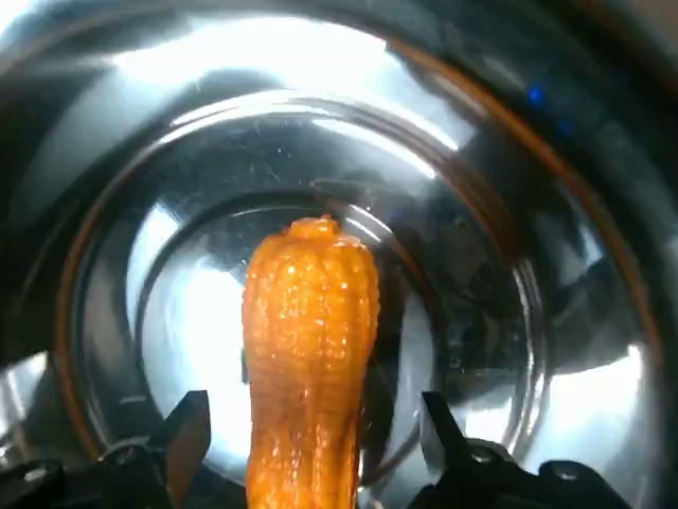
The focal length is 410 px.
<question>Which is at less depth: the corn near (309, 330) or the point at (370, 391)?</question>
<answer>the corn near (309, 330)</answer>
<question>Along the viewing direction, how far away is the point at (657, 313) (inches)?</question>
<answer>5.5 inches</answer>
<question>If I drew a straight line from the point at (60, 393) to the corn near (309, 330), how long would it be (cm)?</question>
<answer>13.0 centimeters</answer>
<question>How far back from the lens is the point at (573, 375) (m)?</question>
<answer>0.154 meters</answer>
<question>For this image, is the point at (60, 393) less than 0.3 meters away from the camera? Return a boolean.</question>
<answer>true</answer>
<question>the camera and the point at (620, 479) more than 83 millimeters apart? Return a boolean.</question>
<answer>true</answer>
